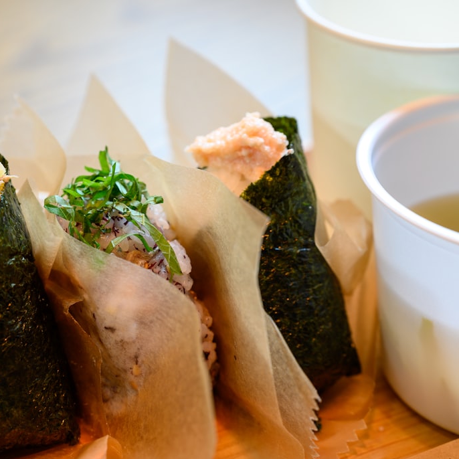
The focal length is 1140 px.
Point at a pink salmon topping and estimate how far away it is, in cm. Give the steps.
Location: (240, 151)
Endpoints: (195, 160), (288, 141)
Size in the image = √((288 − 195)² + (160 − 141)²) = 95 px
Real size ≈ 3.2 cm
Depth = focal length × real size / size in the image = 1140 × 3.2 / 95 = 38.4 cm
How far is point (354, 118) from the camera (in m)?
0.446
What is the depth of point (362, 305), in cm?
43.9
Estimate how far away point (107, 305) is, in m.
0.372
